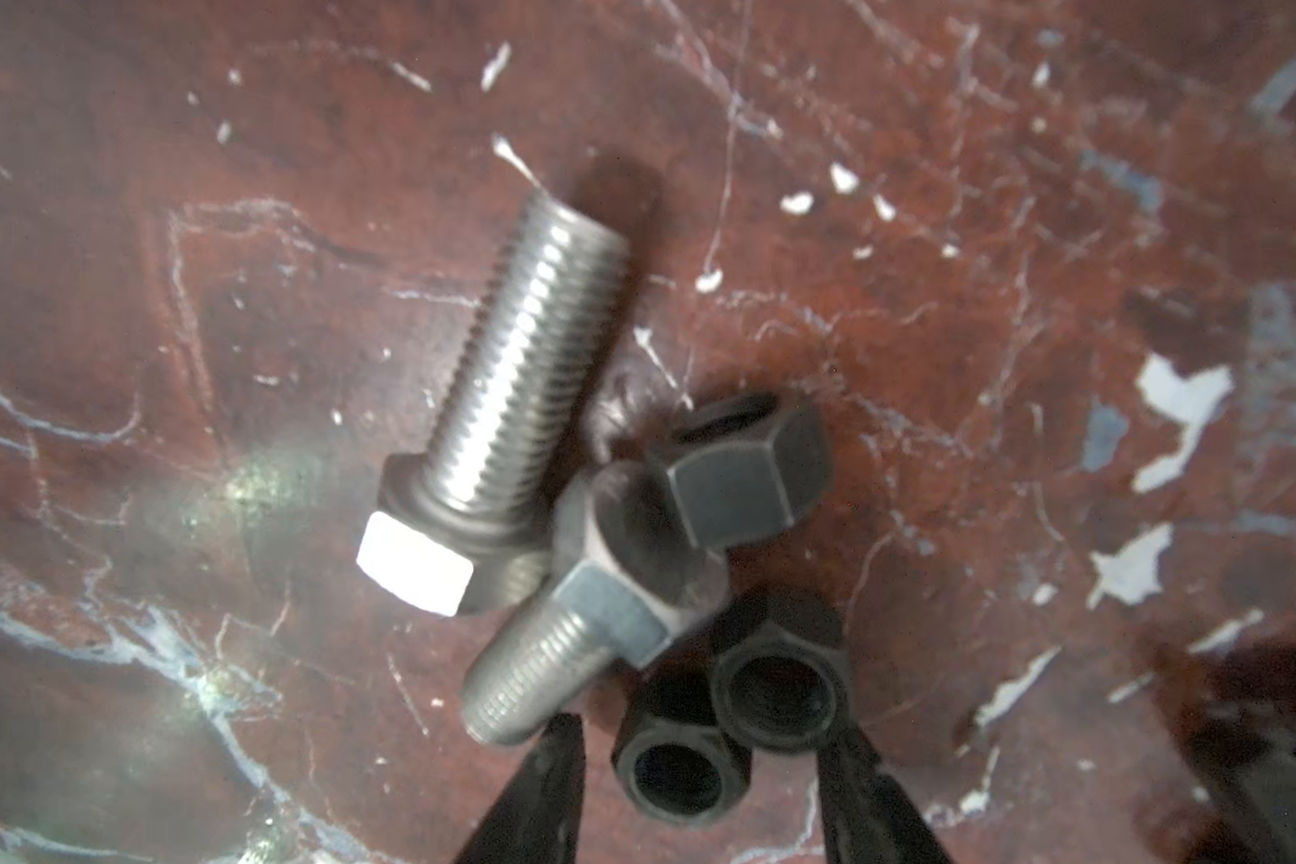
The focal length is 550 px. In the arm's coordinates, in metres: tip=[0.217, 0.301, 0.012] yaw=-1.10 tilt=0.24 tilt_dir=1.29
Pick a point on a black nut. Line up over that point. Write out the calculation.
Black nut: pixel (676, 766)
Going straight down, the gripper lands at: (700, 736)
Gap right in the image ~ -0.004 m
Gap up in the image ~ -0.004 m
Image right, in the arm's axes = (cos(yaw), sin(yaw)) = (cos(-1.10), sin(-1.10)) = (0.454, -0.891)
Image up, in the arm's axes = (-sin(yaw), cos(yaw)) = (0.891, 0.454)
Move = gap right * image right + gap up * image up = -0.004 * (0.454, -0.891) + (-0.004) * (0.891, 0.454) = (-0.005, 0.002) m
New position = tip + move = (0.217, 0.301) + (-0.005, 0.002) = (0.212, 0.303) m
Distance to move = sqrt((-0.005)**2 + 0.002**2) = 0.005 m
Lined up before the move (within 0.02 m)? 0.005 < 0.02, so yes
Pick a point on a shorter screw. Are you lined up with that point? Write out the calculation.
Shorter screw: pixel (542, 668)
Going straight down, the gripper lands at: (700, 736)
Gap right in the image ~ -0.019 m
Gap up in the image ~ 0.025 m
Image right, in the arm's axes = (cos(yaw), sin(yaw)) = (cos(-1.10), sin(-1.10)) = (0.454, -0.891)
Image up, in the arm's axes = (-sin(yaw), cos(yaw)) = (0.891, 0.454)
Move = gap right * image right + gap up * image up = -0.019 * (0.454, -0.891) + 0.025 * (0.891, 0.454) = (0.014, 0.028) m
New position = tip + move = (0.217, 0.301) + (0.014, 0.028) = (0.231, 0.329) m
Distance to move = sqrt(0.014**2 + 0.028**2) = 0.031 m
Lined up (within 0.02 m)? 0.031 >= 0.02, so no
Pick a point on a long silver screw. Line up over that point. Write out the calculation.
Long silver screw: pixel (525, 358)
Going straight down, the gripper lands at: (700, 736)
Gap right in the image ~ -0.021 m
Gap up in the image ~ 0.063 m
Image right, in the arm's axes = (cos(yaw), sin(yaw)) = (cos(-1.10), sin(-1.10)) = (0.454, -0.891)
Image up, in the arm's axes = (-sin(yaw), cos(yaw)) = (0.891, 0.454)
Move = gap right * image right + gap up * image up = -0.021 * (0.454, -0.891) + 0.063 * (0.891, 0.454) = (0.047, 0.047) m
New position = tip + move = (0.217, 0.301) + (0.047, 0.047) = (0.264, 0.348) m
Distance to move = sqrt(0.047**2 + 0.047**2) = 0.066 m
Lined up before the move (within 0.02 m)? 0.066 >= 0.02, so no
